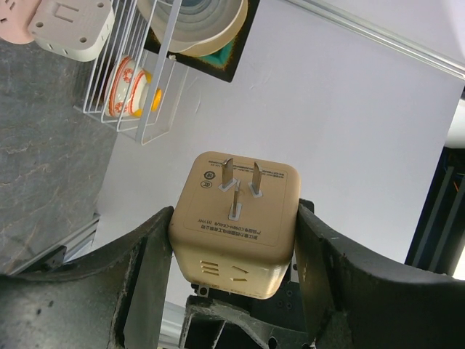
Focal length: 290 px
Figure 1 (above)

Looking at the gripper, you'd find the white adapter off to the left in this shot.
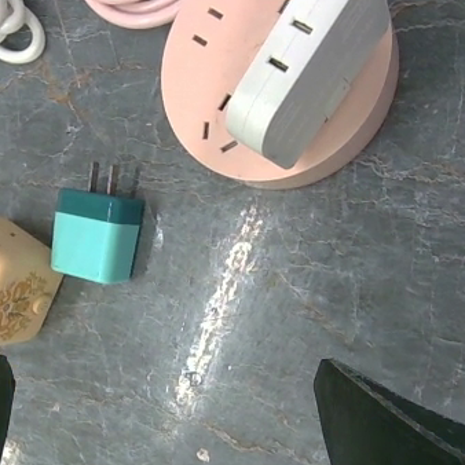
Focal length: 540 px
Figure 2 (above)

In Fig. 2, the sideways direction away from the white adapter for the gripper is left.
